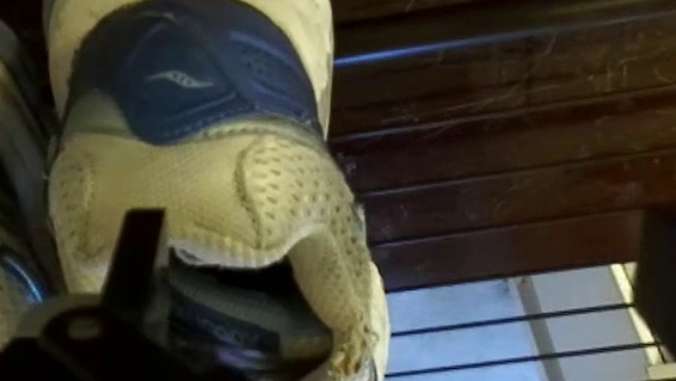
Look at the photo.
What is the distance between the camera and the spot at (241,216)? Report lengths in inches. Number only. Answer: 7.7
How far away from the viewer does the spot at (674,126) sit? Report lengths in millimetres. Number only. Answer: 529
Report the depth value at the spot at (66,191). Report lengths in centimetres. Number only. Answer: 20.3
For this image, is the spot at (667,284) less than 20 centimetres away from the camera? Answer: Yes.
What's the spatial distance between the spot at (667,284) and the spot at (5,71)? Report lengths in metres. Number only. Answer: 0.195
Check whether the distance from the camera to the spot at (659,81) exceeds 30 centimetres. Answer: Yes.
